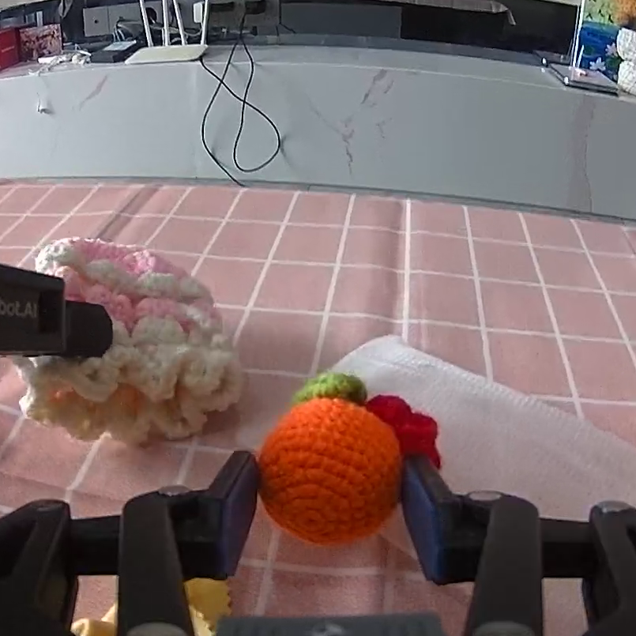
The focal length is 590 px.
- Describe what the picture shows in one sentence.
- A black two-jaw gripper is positioned around an orange crocheted ball with a green top, over a pink cloth with a white grid pattern that also holds a white cloth and a ruffled pink and cream crocheted item.
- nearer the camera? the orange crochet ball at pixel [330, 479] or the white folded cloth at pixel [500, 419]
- It looks like the orange crochet ball is nearer.
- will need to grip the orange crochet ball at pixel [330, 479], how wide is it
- 3.0 centimeters or so.
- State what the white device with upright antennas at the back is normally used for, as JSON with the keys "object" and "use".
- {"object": "wireless router", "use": "providing a Wi-Fi network connection"}
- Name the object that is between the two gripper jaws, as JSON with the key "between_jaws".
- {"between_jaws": "orange crochet ball with a green top"}
